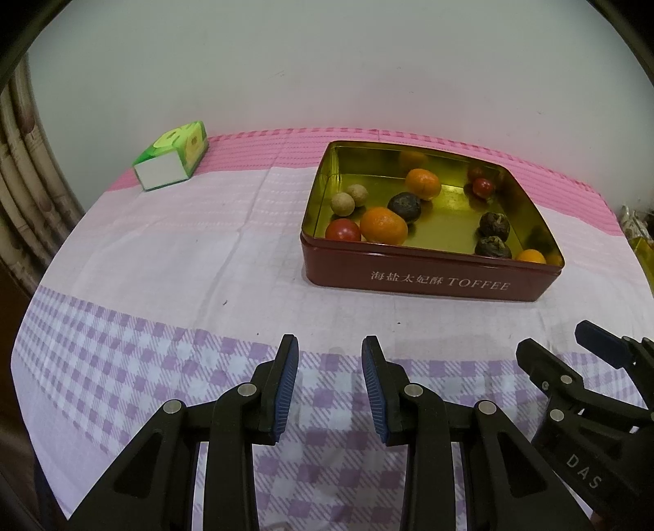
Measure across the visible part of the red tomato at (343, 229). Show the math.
Real span ≈ 2.8 cm
Opposite edges: (326, 228), (359, 230)
Apparent span = √((359 - 326)² + (230 - 228)²) = 33 px
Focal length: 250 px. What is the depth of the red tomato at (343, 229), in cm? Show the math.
Distance from the camera = focal length × real span / apparent span = 250 × 2.8 / 33 = 21.2 cm
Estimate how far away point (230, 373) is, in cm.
16.1
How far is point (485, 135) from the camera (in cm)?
35.6
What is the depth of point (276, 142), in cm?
38.4
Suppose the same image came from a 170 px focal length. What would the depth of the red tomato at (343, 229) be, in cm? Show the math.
Distance from the camera = focal length × real span / apparent span = 170 × 2.8 / 33 = 14.4 cm
